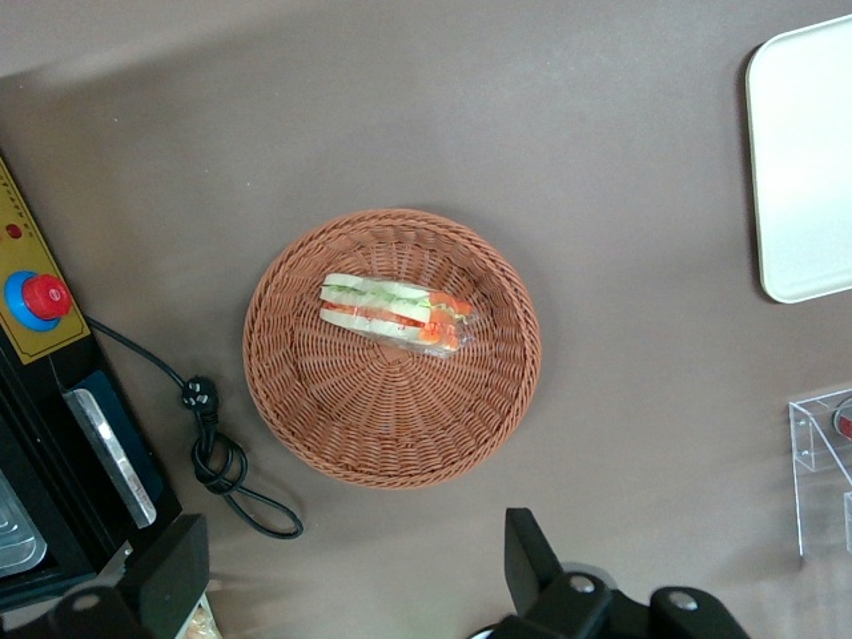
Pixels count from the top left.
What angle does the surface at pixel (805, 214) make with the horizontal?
Roughly 1 deg.
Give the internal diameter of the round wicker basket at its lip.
Roughly 10.7 inches.
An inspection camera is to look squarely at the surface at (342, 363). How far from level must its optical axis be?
Roughly 88 deg.
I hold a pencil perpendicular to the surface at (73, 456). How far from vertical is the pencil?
Roughly 89 deg.
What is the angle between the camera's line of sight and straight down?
Roughly 15 deg.
